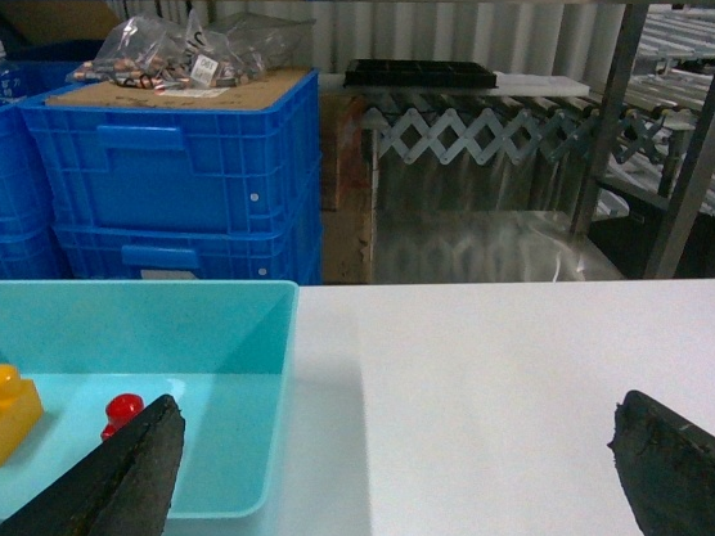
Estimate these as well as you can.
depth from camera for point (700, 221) 118 cm.
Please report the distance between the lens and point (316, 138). 96 cm.
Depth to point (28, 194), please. 65 cm.
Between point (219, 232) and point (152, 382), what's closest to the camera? Point (152, 382).
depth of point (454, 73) 161 cm.
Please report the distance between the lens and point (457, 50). 205 cm.
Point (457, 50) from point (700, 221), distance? 120 cm.
